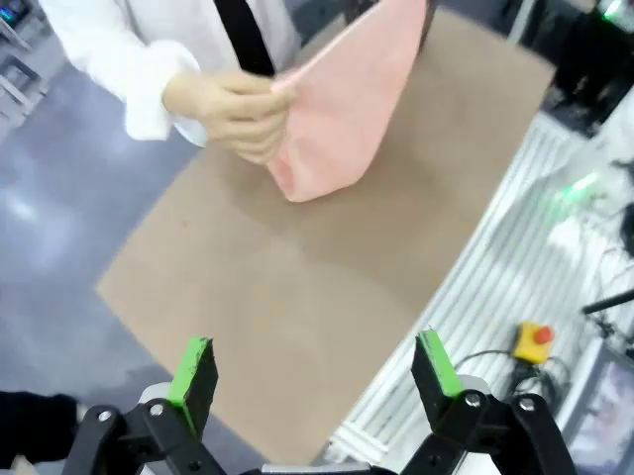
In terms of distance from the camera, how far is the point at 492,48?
80.5 centimetres

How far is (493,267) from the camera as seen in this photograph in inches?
30.40

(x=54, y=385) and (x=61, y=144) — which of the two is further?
(x=61, y=144)

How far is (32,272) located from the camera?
1.774m

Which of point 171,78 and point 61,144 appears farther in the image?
point 61,144

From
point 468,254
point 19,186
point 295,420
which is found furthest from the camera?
point 19,186

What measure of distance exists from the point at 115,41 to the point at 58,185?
202.8cm

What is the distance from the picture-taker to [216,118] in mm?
353

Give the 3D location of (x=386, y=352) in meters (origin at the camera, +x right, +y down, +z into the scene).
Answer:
(0.127, 0.197, 0.615)

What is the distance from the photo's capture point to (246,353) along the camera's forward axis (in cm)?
64.5

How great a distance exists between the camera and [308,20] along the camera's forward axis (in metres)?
1.608

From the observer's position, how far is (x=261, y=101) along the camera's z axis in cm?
34.9

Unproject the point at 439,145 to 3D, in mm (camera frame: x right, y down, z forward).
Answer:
(266, -209, 725)

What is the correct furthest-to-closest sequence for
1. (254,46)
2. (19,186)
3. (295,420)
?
1. (19,186)
2. (254,46)
3. (295,420)

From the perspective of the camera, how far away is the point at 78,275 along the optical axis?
5.646 ft

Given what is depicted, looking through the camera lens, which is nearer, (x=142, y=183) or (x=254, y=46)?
(x=254, y=46)

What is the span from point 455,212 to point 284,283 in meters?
0.363

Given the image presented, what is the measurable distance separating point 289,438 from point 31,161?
2.737m

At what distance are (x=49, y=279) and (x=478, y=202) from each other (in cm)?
223.3

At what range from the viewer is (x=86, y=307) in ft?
5.447

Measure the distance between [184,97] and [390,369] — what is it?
65.1 centimetres

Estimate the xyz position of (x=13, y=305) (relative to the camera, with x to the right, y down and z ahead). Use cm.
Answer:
(-197.8, 40.9, 173.1)

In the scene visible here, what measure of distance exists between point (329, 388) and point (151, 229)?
50.7 cm
